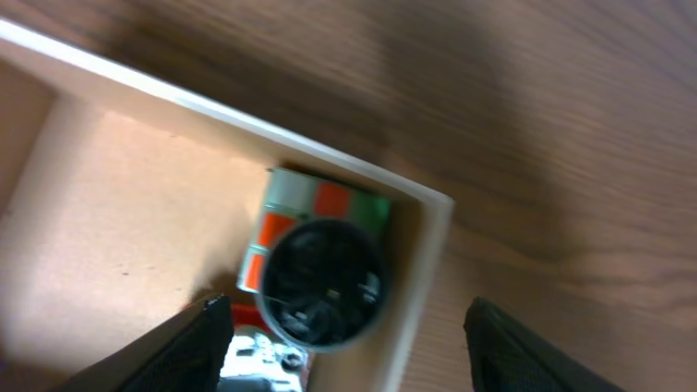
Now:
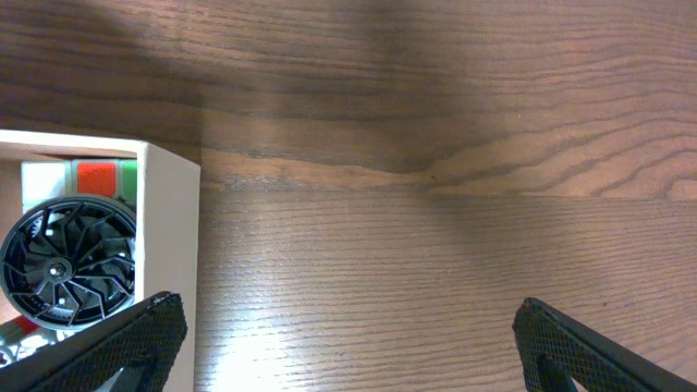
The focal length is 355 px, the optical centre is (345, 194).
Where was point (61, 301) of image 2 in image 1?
[303, 316]
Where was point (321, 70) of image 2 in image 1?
[491, 144]
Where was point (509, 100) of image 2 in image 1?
[638, 217]
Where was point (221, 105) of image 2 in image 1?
[401, 150]
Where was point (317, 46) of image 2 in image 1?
[493, 121]
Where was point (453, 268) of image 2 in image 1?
hidden
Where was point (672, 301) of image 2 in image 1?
out of view
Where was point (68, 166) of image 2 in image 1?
[312, 182]
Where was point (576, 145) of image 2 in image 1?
[687, 275]
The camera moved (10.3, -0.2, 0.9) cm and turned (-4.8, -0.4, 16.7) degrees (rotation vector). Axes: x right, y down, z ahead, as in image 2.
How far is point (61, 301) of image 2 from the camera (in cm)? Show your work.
Match in image 1: (303, 316)
Lens distortion: small
With the camera's turn undone = (303, 316) rotated by (4.8, 0.4, -16.7) degrees = (338, 290)
Disparity in x = 338 − 61 = 277 px
Pixels from centre = 338 − 345 = -7 px
Depth = (focal length × move right − pixels from centre × move ahead) ÷ disparity = (355 × 10.3 − (-7) × 0.9) ÷ 277 = (3656.5 − (-6.3)) ÷ 277 = 3662.8 ÷ 277 = 13.2 cm
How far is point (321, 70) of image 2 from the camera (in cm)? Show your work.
Match in image 1: (491, 144)
Lens distortion: small
With the camera's turn undone = (491, 144) rotated by (4.8, 0.4, -16.7) degrees = (471, 72)
Disparity in x = 471 − 321 = 150 px
Pixels from centre = 471 − 345 = 126 px
Depth = (focal length × move right − pixels from centre × move ahead) ÷ disparity = (355 × 10.3 − 126 × 0.9) ÷ 150 = (3656.5 − 113.4) ÷ 150 = 3543.1 ÷ 150 = 23.6 cm
